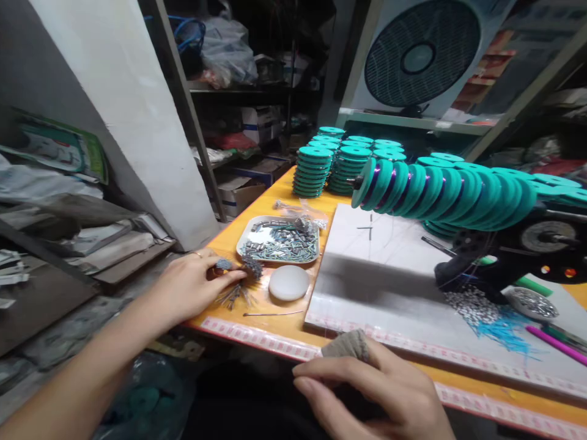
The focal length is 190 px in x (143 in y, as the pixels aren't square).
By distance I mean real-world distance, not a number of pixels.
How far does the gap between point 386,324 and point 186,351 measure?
1.796 feet

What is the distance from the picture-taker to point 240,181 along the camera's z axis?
4.149 ft

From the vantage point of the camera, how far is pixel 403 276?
0.990 ft

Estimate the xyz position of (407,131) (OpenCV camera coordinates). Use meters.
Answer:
(0.526, -0.543, 0.885)

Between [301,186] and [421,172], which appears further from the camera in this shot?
[301,186]

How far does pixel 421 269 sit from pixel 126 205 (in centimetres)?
106.2

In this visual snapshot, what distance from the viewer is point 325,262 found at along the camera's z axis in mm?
308

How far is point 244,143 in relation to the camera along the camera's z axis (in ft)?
3.663

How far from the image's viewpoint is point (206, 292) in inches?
8.42

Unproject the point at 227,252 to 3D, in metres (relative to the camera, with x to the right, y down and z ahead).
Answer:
(-0.111, 0.071, 0.329)

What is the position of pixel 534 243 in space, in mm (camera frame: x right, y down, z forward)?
(269, 35, 213)

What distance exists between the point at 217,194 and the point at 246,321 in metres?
0.996

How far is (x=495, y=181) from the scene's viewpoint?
18.0cm

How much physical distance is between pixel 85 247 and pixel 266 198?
73.0cm

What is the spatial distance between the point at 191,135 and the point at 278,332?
3.159 ft

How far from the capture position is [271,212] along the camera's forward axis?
1.423 feet

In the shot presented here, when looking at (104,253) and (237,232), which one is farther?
(104,253)

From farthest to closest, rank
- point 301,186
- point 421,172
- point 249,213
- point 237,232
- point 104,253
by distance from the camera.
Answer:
1. point 104,253
2. point 301,186
3. point 249,213
4. point 237,232
5. point 421,172

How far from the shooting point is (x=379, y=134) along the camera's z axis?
3.002 feet

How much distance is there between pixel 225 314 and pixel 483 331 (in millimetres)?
318

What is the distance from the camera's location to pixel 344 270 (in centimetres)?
29.7

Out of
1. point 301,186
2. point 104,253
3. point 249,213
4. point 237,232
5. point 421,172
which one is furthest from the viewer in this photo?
point 104,253

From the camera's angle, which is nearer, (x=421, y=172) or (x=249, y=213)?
(x=421, y=172)
